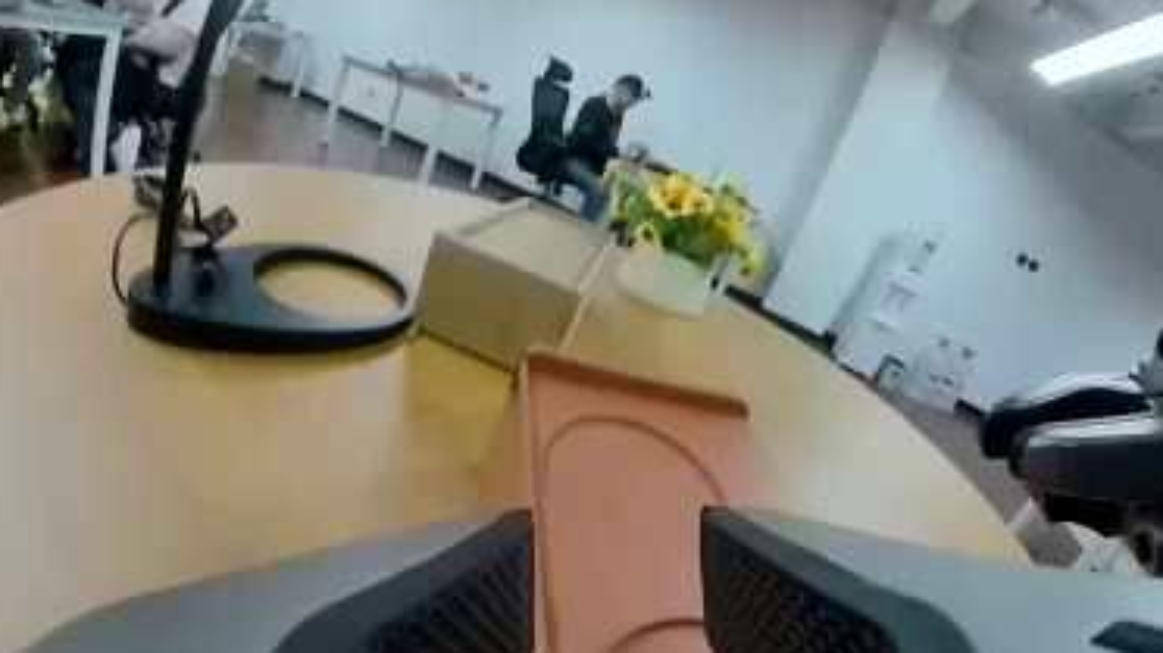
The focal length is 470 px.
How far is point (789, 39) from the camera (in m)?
3.63
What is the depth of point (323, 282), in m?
0.30
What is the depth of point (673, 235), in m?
0.54
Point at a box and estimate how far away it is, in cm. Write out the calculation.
Position in the image: (508, 285)
Endpoints: (432, 244), (580, 311)
Size in the image = sqrt((580 - 432)**2 + (311 - 244)**2) = 162 px
Physical size ~ 10.8 cm
Distance = focal length * physical size / size in the image = 470 * 10.8 / 162 = 31.3 cm
